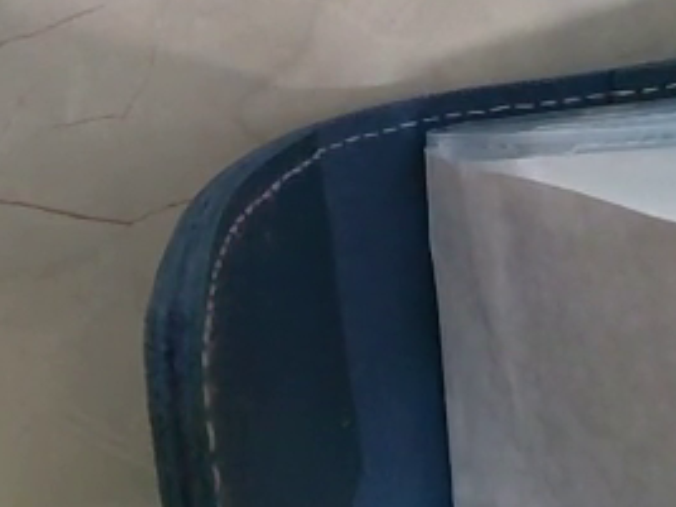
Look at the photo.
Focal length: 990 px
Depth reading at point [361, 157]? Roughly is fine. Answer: Approximately 114 millimetres
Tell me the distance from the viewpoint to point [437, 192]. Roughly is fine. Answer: Approximately 115 millimetres
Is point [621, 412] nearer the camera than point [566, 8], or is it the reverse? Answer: Point [621, 412]
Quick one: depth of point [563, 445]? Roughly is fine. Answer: Approximately 108 millimetres
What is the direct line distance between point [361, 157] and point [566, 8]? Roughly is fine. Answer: Approximately 37 millimetres
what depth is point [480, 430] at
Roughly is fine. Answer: Approximately 117 millimetres
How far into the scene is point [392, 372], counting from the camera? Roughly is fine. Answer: Approximately 118 millimetres
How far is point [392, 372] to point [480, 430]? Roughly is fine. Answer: Approximately 12 millimetres
